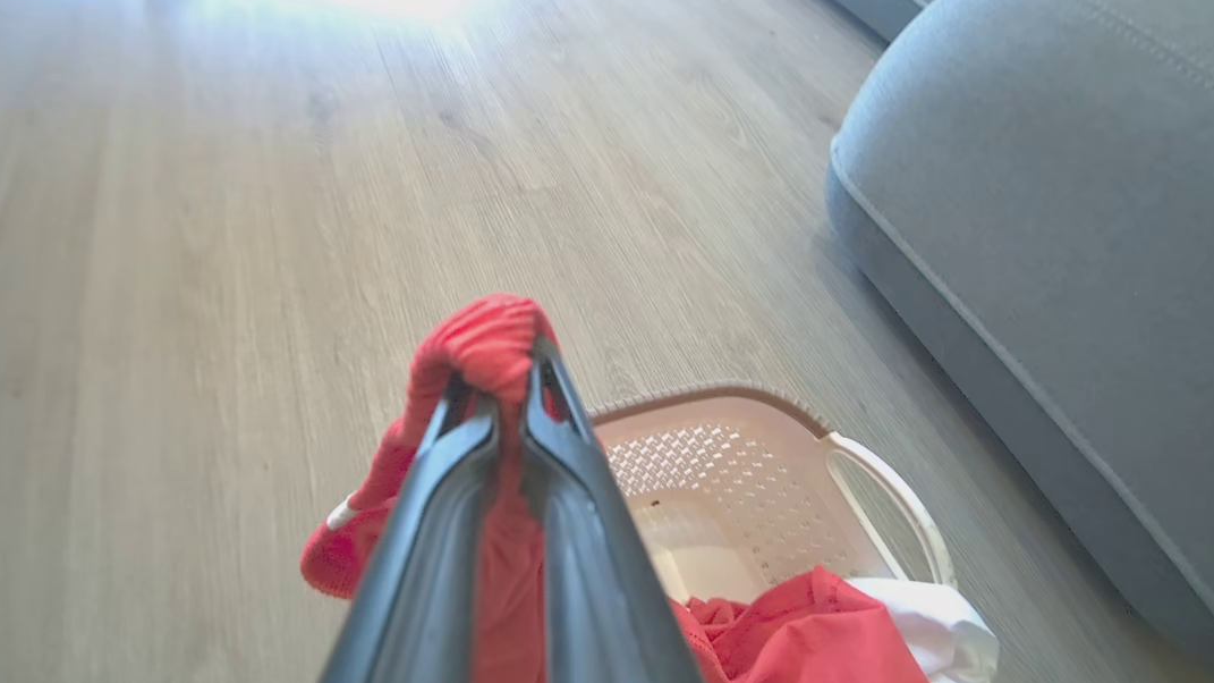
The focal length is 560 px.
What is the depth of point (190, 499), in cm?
44.3
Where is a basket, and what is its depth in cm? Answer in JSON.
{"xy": [727, 465], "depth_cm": 41.8}
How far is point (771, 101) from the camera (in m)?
0.833
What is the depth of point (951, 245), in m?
0.462
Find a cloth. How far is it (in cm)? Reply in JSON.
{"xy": [943, 630], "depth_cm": 27.2}
